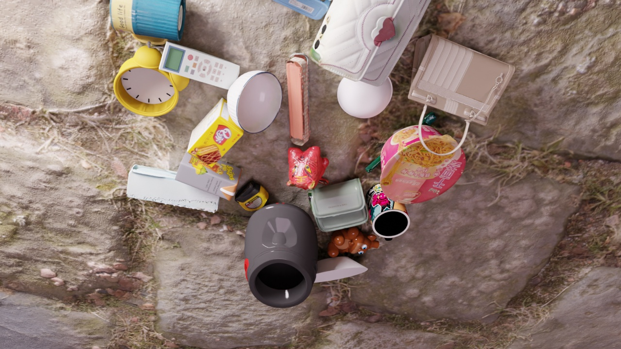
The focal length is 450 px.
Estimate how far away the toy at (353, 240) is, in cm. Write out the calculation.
Endpoints: (327, 248), (379, 242)
Physical size ≈ 12.7 cm
Size in pixels = √((379 − 327)² + (248 − 242)²) = 52 px
Distance = focal length × physical size ÷ size in pixels = 450 × 12.7 ÷ 52 = 109.9 cm
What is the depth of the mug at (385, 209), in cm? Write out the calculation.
Endpoints: (375, 184), (397, 237)
Physical size ≈ 12.8 cm
Size in pixels = √((397 − 375)² + (237 − 184)²) = 57 px
Distance = focal length × physical size ÷ size in pixels = 450 × 12.8 ÷ 57 = 101.1 cm
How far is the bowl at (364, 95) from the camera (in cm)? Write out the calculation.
Endpoints: (337, 96), (392, 96)
Physical size ≈ 10.7 cm
Size in pixels = 392 − 337 = 55 px
Distance = focal length × physical size ÷ size in pixels = 450 × 10.7 ÷ 55 = 87.5 cm
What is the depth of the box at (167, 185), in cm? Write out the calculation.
Endpoints: (127, 181), (219, 197)
Physical size ≈ 20.7 cm
Size in pixels = √((219 − 127)² + (197 − 181)²) = 93 px
Distance = focal length × physical size ÷ size in pixels = 450 × 20.7 ÷ 93 = 100.2 cm
